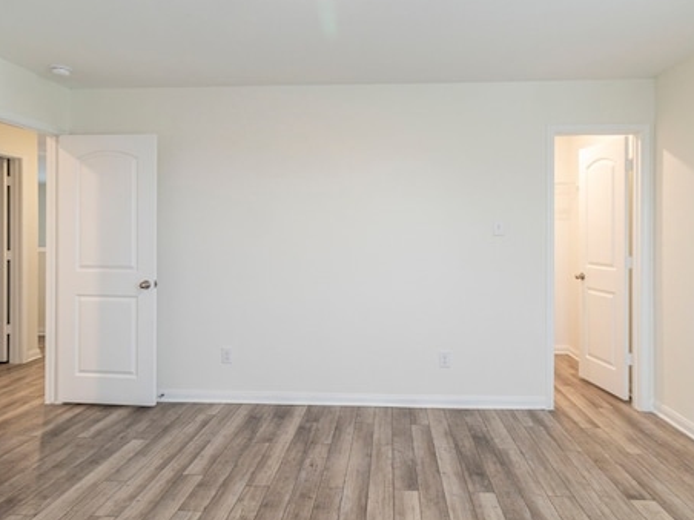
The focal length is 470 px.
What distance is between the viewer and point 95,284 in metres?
3.59

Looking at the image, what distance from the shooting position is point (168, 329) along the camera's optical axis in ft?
12.2

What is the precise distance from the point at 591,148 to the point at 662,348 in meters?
1.76

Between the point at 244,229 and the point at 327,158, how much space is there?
84 centimetres

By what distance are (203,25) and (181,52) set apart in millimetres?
455

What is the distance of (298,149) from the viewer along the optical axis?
3606 mm

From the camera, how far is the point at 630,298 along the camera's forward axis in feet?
11.7

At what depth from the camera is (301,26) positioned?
2.58 metres

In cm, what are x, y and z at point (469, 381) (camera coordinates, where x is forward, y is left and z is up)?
(355, -92, -91)

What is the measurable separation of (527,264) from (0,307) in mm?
5015

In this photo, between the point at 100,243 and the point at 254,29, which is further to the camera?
the point at 100,243

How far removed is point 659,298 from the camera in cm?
334

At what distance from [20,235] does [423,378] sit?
421 cm

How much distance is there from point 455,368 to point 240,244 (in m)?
1.89

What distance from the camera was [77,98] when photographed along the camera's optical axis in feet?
12.2

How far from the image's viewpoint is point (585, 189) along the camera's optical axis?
162 inches

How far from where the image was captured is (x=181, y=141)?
3679mm

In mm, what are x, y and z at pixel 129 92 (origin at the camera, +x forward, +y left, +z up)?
(3705, 1699, 1312)

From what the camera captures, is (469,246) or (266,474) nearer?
(266,474)

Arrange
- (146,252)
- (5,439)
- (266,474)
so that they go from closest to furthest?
(266,474) < (5,439) < (146,252)

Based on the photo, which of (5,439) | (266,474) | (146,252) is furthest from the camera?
(146,252)

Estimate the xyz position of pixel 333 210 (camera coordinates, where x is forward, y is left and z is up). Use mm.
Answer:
(3592, 98, 376)
